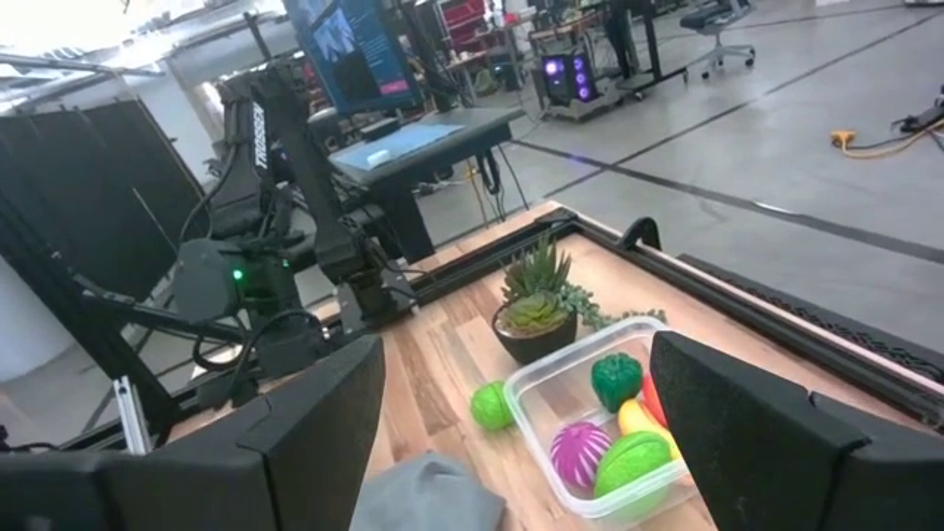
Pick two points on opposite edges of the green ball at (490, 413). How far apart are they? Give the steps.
True span ≈ 4.4 cm
Endpoints: (484, 387), (495, 430)
Span in the image = √((495 - 484)² + (430 - 387)²) = 44 px
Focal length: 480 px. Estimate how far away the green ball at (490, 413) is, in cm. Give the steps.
Depth = focal length · true span / span in the image = 480 · 4.4 / 44 = 48.0 cm
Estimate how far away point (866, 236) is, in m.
1.870
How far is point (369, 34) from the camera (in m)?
1.027
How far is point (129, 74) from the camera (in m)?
4.321
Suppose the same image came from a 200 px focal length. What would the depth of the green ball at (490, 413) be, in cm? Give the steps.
Depth = focal length · true span / span in the image = 200 · 4.4 / 44 = 20.0 cm
